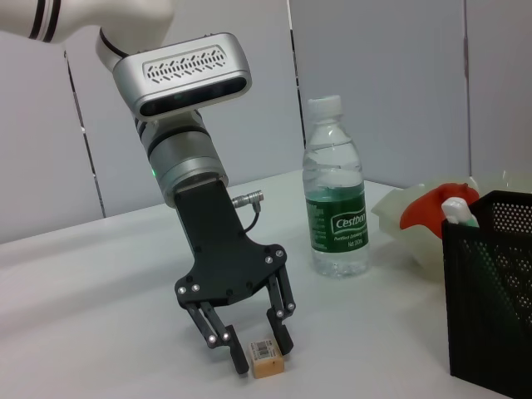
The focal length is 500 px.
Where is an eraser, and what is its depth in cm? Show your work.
Location: (267, 357)
Edge pixels: (263, 341), (270, 376)
Span in pixels = sqrt((270 - 263)^2 + (376 - 341)^2) = 36 px
Physical span: about 2.8 cm
Depth = focal length * physical span / span in pixels = 500 * 2.8 / 36 = 38.9 cm
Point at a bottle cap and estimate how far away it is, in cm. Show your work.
Location: (327, 107)
Edge pixels: (310, 111), (341, 105)
Span in pixels = sqrt((341 - 310)^2 + (111 - 105)^2) = 32 px
Physical span: about 3.0 cm
Depth = focal length * physical span / span in pixels = 500 * 3.0 / 32 = 46.9 cm
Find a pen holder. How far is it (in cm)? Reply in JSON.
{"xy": [488, 258], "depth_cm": 29.4}
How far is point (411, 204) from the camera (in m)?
0.520
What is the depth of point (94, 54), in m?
0.834
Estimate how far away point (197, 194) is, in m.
0.391
